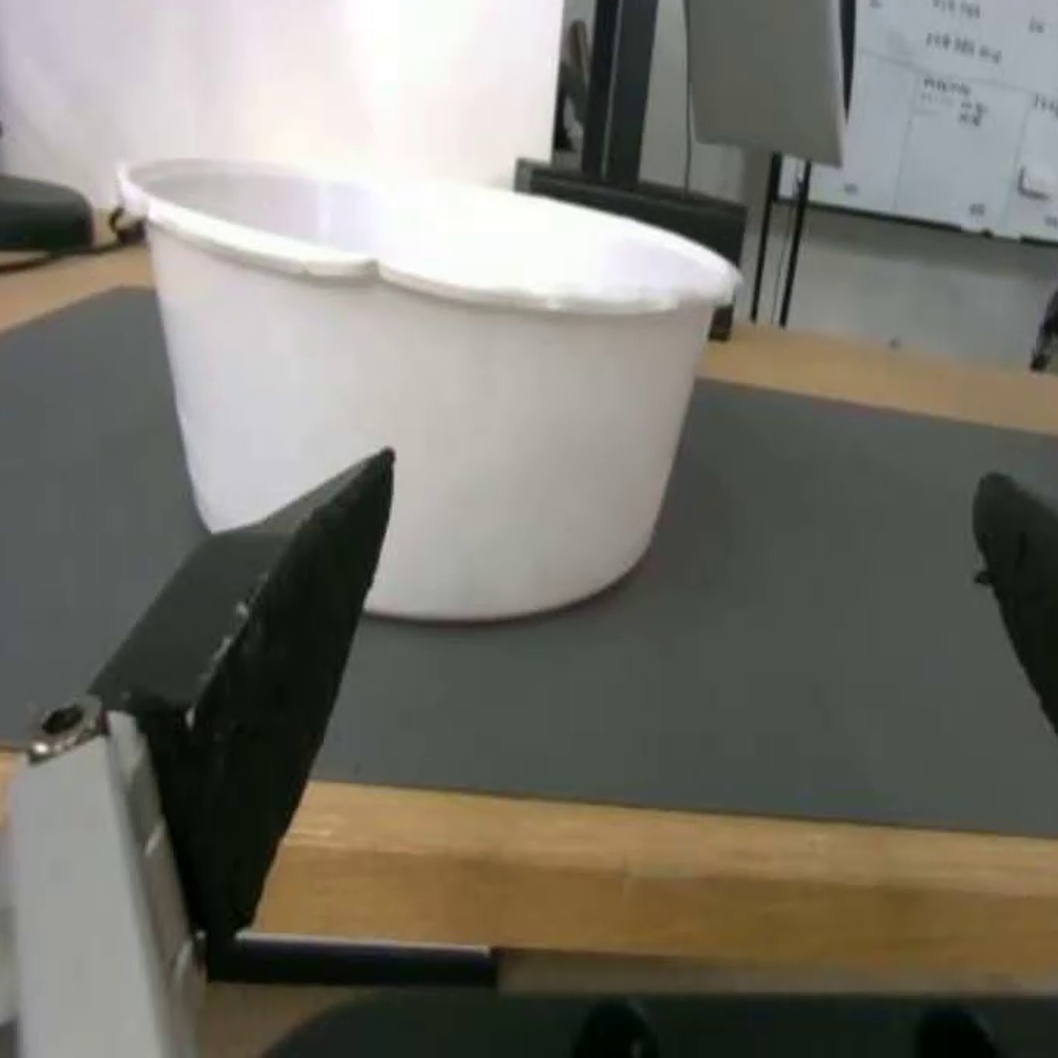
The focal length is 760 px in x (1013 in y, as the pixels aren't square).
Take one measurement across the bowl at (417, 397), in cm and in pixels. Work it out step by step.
Real size ~ 18.0 cm
Opposite edges: (169, 365), (682, 433)
Size in pixels = sqrt((682 - 169)**2 + (433 - 365)**2) = 517 px
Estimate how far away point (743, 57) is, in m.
1.882
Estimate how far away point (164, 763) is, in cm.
7.7
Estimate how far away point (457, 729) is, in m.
0.227
